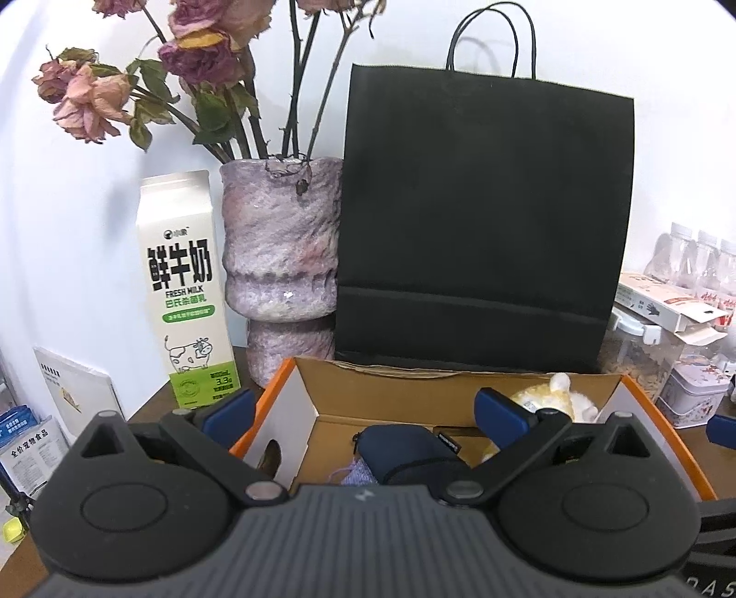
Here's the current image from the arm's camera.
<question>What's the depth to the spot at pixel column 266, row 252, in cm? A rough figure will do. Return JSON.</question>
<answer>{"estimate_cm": 28}</answer>
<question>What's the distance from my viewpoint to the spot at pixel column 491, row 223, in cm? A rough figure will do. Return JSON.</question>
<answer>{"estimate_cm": 26}</answer>
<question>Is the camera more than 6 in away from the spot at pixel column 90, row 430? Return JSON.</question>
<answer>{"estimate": false}</answer>
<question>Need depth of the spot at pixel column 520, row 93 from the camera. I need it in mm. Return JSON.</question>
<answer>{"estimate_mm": 218}</answer>
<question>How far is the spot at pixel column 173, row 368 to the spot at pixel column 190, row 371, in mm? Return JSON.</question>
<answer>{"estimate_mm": 17}</answer>
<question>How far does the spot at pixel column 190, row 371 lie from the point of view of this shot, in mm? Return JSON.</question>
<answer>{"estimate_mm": 303}</answer>
